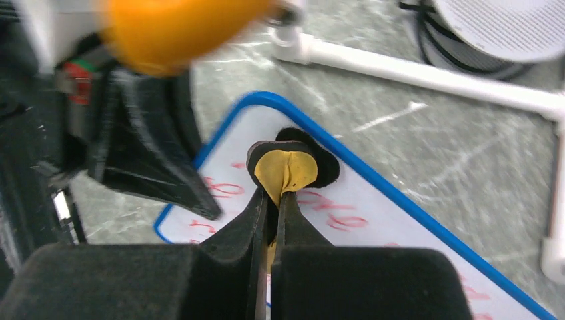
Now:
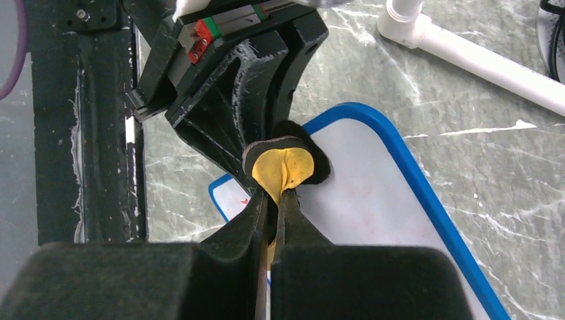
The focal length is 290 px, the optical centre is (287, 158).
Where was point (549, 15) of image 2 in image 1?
[410, 12]
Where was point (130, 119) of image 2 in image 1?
[59, 195]
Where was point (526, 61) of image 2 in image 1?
[402, 52]
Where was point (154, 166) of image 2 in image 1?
[96, 234]
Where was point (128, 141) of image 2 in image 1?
[61, 217]
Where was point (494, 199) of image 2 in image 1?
[411, 174]
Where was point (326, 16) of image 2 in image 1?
[223, 52]
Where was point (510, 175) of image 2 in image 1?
[417, 150]
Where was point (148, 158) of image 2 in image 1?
[88, 228]
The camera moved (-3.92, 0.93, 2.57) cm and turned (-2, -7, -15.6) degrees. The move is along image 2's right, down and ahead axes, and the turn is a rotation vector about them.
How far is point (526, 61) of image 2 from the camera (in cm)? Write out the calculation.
In image 1: (402, 52)
Lens distortion: small
With the camera's turn undone = (402, 52) rotated by (2, 7, 15.6) degrees = (475, 76)
Parallax in x = 475 − 526 = -51 px
Pixels from centre = 475 − 287 = 188 px
Depth = (focal length × move right − pixels from centre × move ahead) / parallax = (290 × (-3.92) − 188 × 2.57) / (-51) = (-1136.8 − 483.16) / (-51) = -1619.96 / (-51) = 31.8 cm
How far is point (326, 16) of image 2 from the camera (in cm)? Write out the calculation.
In image 1: (223, 52)
Lens distortion: small
With the camera's turn undone = (223, 52) rotated by (2, 7, 15.6) degrees = (290, 33)
Parallax in x = 290 − 326 = -36 px
Pixels from centre = 290 − 287 = 3 px
Depth = (focal length × move right − pixels from centre × move ahead) / parallax = (290 × (-3.92) − 3 × 2.57) / (-36) = (-1136.8 − 7.71) / (-36) = -1144.51 / (-36) = 31.8 cm
